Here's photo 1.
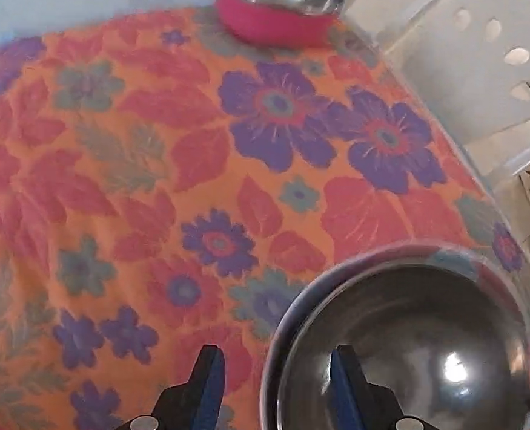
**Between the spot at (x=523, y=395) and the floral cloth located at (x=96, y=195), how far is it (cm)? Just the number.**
25.7

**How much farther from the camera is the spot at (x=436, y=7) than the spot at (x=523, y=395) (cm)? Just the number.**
43.6

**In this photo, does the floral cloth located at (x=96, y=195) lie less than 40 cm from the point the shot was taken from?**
yes

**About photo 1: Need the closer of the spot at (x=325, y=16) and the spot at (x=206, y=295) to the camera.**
spot at (x=206, y=295)

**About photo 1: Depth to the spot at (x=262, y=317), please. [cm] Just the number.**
20.3

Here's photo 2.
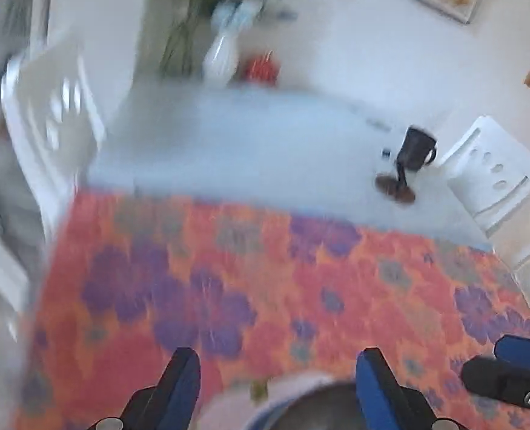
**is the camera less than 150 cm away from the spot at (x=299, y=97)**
yes

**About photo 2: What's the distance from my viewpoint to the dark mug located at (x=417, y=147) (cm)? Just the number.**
81.4

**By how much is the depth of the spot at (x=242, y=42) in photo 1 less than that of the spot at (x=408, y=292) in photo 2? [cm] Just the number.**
15.4

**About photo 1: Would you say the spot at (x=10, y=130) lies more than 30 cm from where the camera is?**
no

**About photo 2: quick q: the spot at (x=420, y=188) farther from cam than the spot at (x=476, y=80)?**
no

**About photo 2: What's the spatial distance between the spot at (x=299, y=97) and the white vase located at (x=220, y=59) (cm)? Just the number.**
25.9

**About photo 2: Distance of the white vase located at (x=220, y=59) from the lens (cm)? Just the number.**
93.1

